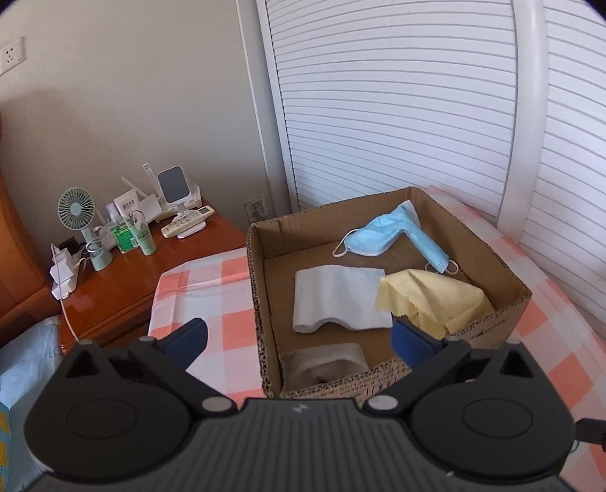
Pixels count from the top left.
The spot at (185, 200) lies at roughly 621 millimetres from the camera.
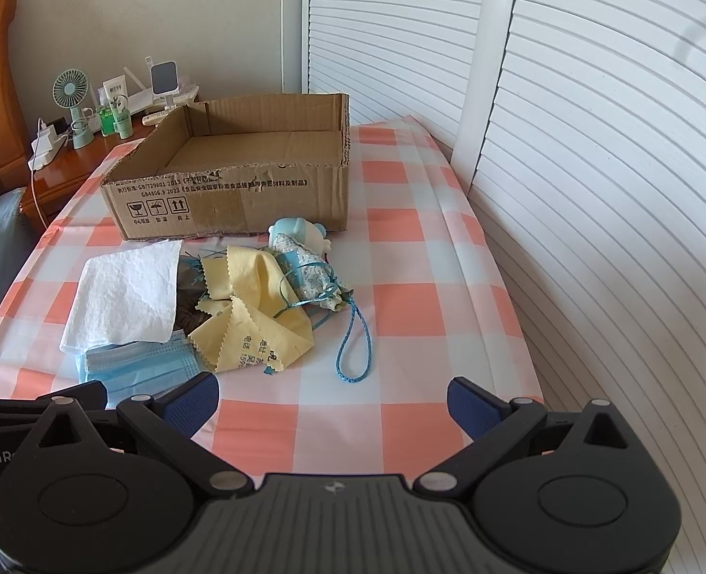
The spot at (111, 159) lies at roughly 477 millimetres from the camera.
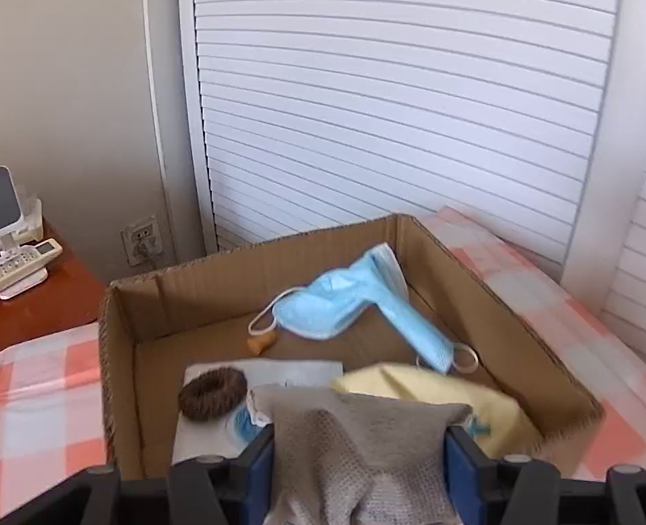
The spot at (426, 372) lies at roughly 321 millimetres from the camera.
